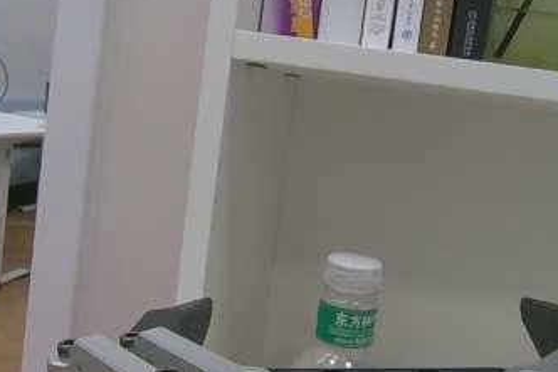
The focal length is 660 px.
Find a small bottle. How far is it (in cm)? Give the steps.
Pixel: (352, 276)
Edges: (318, 307), (374, 325)
Size in pixels = √((374 − 318)² + (325 − 307)²) = 59 px
Actual size ≈ 4.0 cm
Distance = focal length × actual size / size in pixels = 660 × 4.0 / 59 = 44.7 cm
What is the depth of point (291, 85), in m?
0.625
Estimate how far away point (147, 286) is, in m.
0.701
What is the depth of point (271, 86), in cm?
54.6
